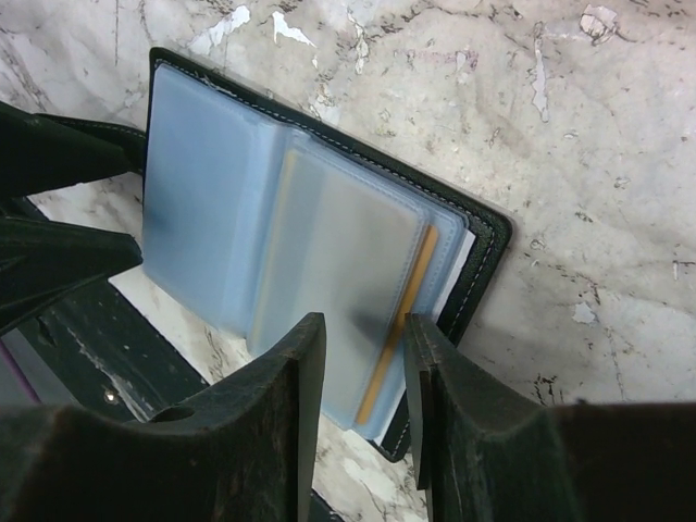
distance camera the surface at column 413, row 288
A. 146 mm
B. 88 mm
A
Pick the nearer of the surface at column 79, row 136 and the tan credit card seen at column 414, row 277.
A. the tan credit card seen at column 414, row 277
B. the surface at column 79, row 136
A
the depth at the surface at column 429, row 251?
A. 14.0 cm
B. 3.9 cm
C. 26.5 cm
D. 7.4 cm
A
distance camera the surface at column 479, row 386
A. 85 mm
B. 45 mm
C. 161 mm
A
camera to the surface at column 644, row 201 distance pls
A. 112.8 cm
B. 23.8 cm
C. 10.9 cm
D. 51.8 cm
C
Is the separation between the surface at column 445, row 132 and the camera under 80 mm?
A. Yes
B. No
B
